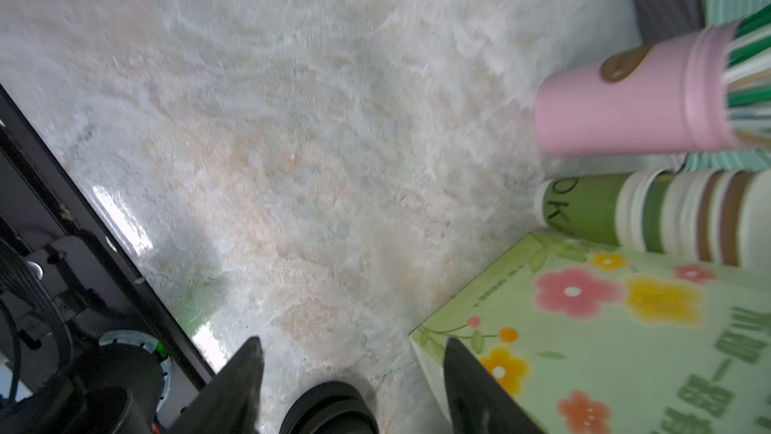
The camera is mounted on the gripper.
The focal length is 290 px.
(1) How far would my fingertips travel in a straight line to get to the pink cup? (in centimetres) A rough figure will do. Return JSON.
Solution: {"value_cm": 34}
